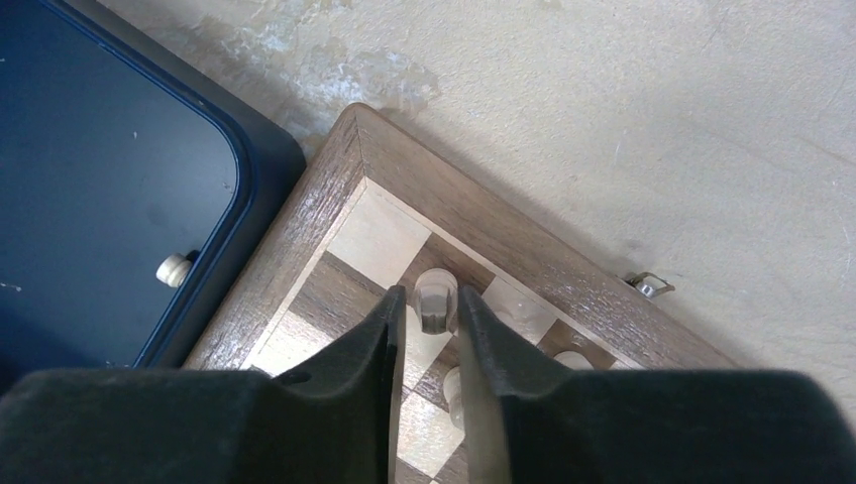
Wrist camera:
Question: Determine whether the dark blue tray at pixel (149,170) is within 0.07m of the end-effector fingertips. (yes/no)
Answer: no

